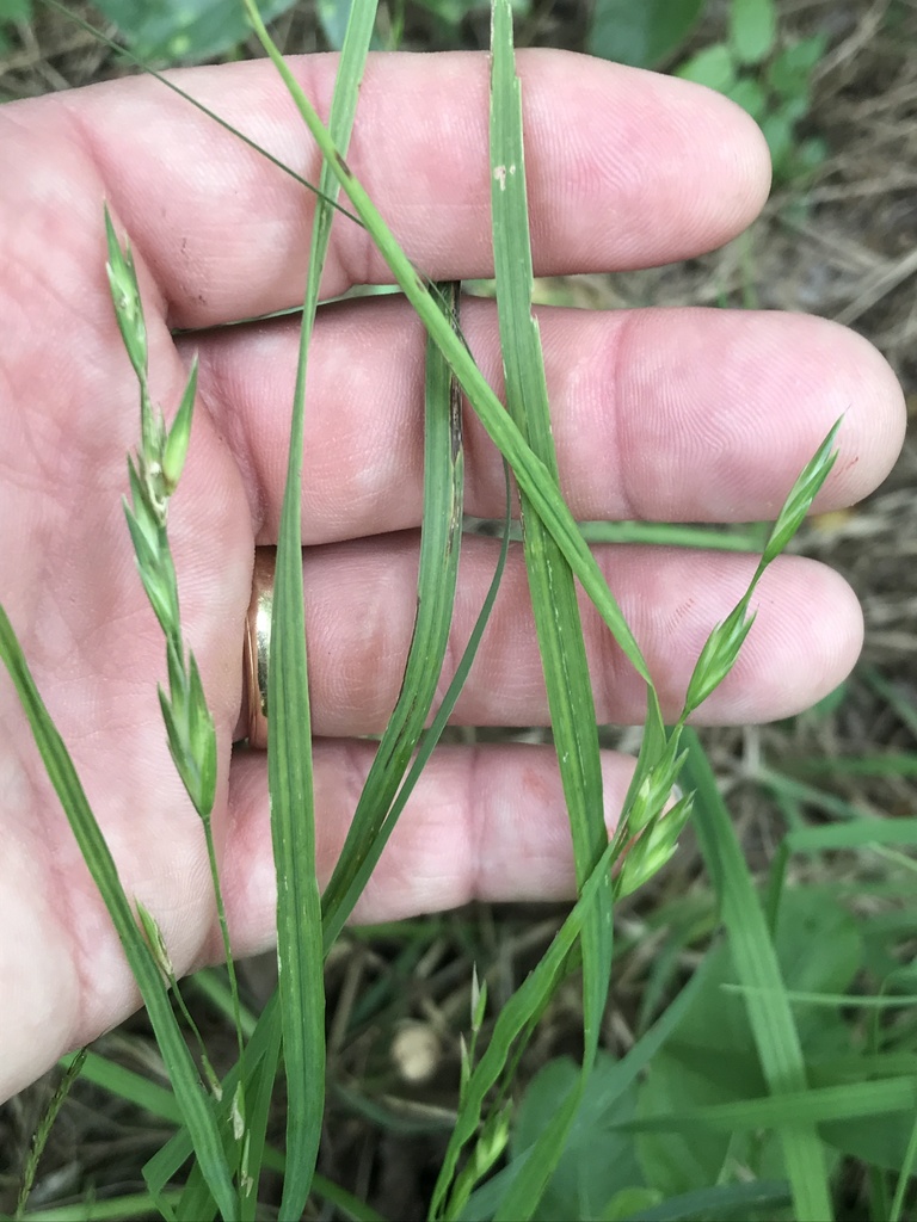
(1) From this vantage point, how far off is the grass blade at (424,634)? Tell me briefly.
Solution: About 15.2 cm.
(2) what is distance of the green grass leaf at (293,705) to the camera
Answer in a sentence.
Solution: The camera is 14.1 cm from the green grass leaf at (293,705).
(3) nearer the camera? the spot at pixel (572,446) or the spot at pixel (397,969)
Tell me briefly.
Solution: Looks like the spot at pixel (572,446).
